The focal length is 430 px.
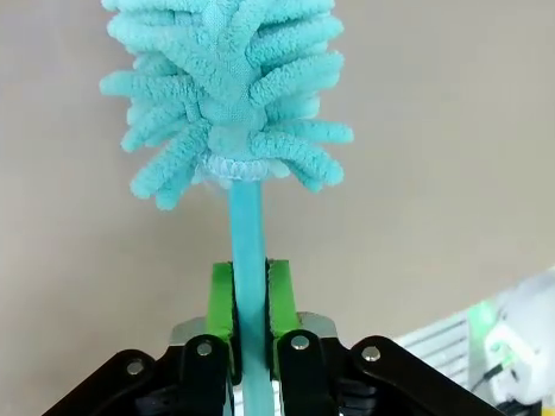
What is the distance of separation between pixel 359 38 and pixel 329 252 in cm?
15.2

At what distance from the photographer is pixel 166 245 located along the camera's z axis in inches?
11.22

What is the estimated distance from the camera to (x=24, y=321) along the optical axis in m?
0.28

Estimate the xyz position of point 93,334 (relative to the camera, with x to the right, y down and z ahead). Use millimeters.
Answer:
(-136, 96, 293)

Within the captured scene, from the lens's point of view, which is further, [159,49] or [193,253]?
[193,253]

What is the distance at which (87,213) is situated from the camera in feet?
0.88

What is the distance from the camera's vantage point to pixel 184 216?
281mm

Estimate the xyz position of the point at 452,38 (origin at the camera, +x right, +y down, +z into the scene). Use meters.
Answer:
(0.131, -0.123, 0.285)

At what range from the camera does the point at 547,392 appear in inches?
19.09

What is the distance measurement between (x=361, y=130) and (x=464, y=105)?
0.09 meters

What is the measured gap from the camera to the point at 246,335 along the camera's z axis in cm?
13.1

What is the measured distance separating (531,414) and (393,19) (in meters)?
0.70

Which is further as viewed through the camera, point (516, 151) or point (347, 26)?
point (516, 151)

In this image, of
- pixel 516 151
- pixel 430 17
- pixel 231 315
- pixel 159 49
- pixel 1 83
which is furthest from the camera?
pixel 516 151

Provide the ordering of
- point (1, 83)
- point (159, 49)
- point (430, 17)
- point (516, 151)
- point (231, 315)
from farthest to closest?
point (516, 151) → point (430, 17) → point (1, 83) → point (231, 315) → point (159, 49)

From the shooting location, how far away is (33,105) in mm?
241

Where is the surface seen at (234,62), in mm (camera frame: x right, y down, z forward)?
(-11, -37, 105)

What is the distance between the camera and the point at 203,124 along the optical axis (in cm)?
11.3

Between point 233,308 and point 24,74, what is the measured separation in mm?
214

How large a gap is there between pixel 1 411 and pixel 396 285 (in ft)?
1.17

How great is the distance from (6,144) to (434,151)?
0.30 metres

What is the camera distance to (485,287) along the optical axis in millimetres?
355
